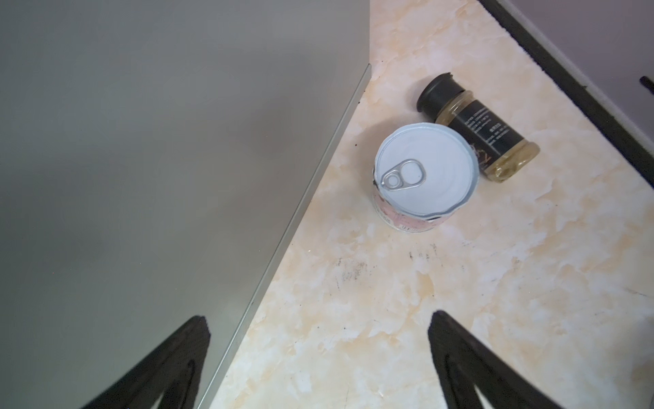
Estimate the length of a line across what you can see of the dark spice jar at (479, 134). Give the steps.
Physical span ≈ 10.5 cm
Endpoints: (424, 89), (520, 168)
Apparent span = sqrt((520 - 424)^2 + (168 - 89)^2) = 124 px
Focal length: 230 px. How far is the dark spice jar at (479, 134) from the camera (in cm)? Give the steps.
Depth = focal length * physical span / apparent span = 230 * 10.5 / 124 = 19.5 cm
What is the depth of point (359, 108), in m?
0.276
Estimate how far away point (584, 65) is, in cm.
27.1
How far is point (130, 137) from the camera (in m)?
0.077
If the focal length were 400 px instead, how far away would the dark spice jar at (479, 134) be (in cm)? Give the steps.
Depth = focal length * physical span / apparent span = 400 * 10.5 / 124 = 33.9 cm
